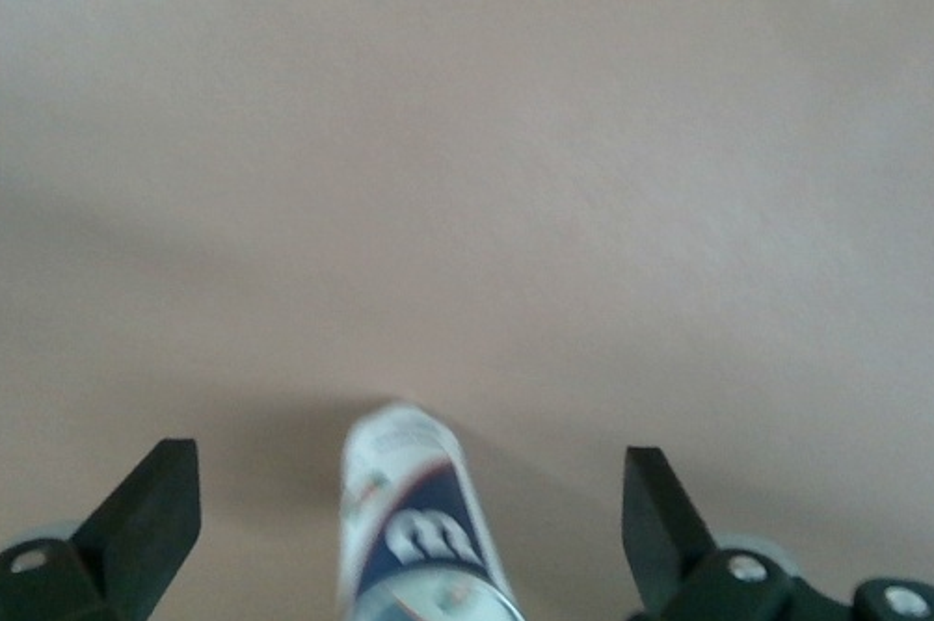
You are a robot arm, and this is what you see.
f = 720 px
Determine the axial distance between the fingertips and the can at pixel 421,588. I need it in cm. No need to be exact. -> 11
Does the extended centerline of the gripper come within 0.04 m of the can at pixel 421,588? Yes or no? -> No.
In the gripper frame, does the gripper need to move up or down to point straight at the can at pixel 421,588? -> down
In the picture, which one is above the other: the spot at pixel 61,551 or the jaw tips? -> The jaw tips.
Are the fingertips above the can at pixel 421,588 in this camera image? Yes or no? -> Yes.
